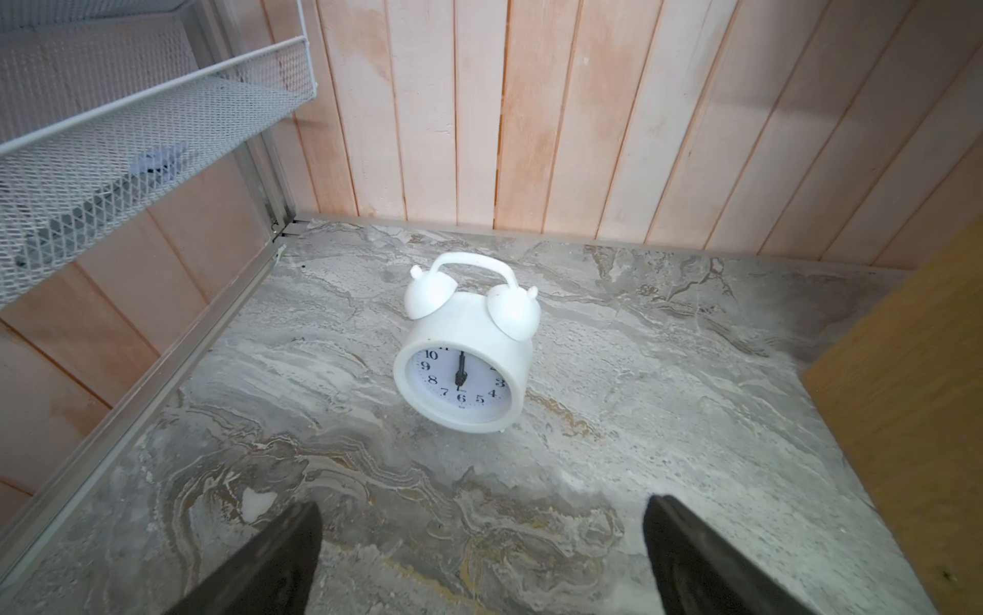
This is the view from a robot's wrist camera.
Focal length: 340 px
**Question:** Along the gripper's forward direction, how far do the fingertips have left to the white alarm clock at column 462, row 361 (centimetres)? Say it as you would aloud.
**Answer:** Eleven centimetres.

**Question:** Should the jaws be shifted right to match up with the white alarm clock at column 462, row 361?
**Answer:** No.

